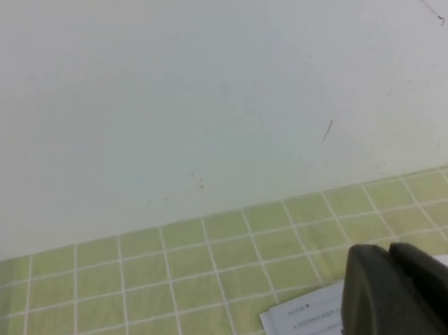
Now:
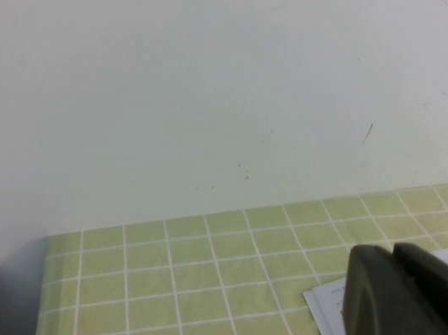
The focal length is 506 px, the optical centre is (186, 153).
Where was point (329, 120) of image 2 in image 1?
[284, 122]
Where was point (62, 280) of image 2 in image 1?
[9, 316]
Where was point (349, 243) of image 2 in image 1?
[310, 251]
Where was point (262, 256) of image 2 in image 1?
[219, 272]
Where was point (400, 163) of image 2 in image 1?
[364, 157]
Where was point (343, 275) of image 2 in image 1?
[302, 291]
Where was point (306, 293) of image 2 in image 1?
[262, 315]
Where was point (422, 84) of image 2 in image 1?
[382, 76]
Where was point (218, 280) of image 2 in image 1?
[171, 304]
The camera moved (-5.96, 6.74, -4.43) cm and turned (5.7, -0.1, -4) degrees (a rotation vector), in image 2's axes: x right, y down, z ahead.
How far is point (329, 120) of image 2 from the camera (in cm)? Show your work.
In image 1: (284, 122)
Lens distortion: small
Without the rotation = (284, 122) rotated by (-5.7, 0.1, 4) degrees = (285, 179)
Disparity in y = 179 − 120 = 59 px
Pixels from centre = 179 − 153 = 26 px
Depth = (focal length × move down − pixels from centre × move ahead) ÷ disparity = (506 × 6.74 − 26 × (-4.43)) ÷ 59 = (3410.44 − (-115.18)) ÷ 59 = 3525.62 ÷ 59 = 59.8 cm
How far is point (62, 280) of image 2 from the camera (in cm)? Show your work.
In image 1: (9, 316)
Lens distortion: small
Without the rotation = (9, 316) rotated by (-5.7, 0.1, 4) degrees = (-10, 360)
Disparity in y = 360 − 280 = 80 px
Pixels from centre = 360 − 153 = 207 px
Depth = (focal length × move down − pixels from centre × move ahead) ÷ disparity = (506 × 6.74 − 207 × (-4.43)) ÷ 80 = (3410.44 − (-917.01)) ÷ 80 = 4327.45 ÷ 80 = 54.1 cm
